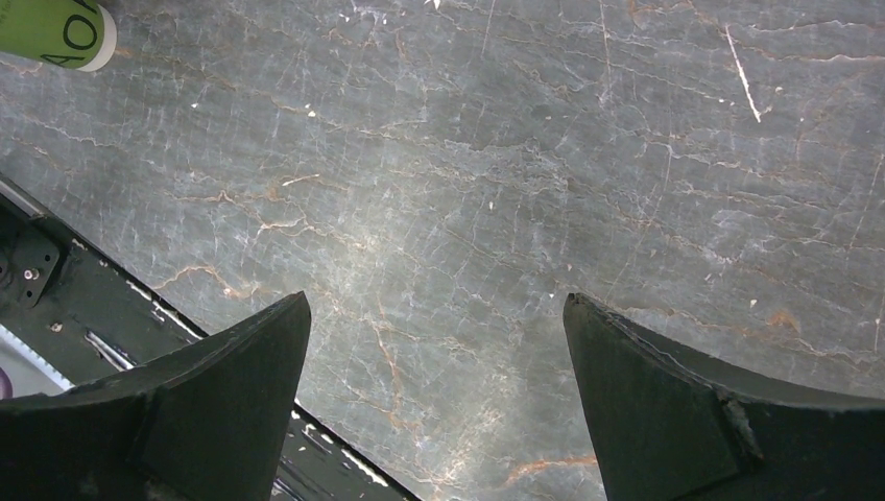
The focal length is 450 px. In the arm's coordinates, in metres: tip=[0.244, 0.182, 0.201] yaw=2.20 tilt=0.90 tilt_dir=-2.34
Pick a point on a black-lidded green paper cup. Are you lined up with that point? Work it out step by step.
Black-lidded green paper cup: at (60, 31)
Spot straight below the gripper: (490, 272)
Gap right in the picture ≈ -0.341 m
Gap up in the picture ≈ 0.190 m
Picture right, in the arm's axes = (cos(yaw), sin(yaw)) = (cos(2.20), sin(2.20)) = (-0.589, 0.808)
Picture up, in the arm's axes = (-sin(yaw), cos(yaw)) = (-0.808, -0.589)
Move = gap right · picture right + gap up · picture up = -0.341 · (-0.589, 0.808) + 0.190 · (-0.808, -0.589) = (0.047, -0.387) m
New position = tip + move = (0.244, 0.182) + (0.047, -0.387) = (0.291, -0.205) m
Distance to move = √(0.047² + (-0.387)²) = 0.390 m
Lined up (within 0.02 m)? 0.390 ≥ 0.02, so no
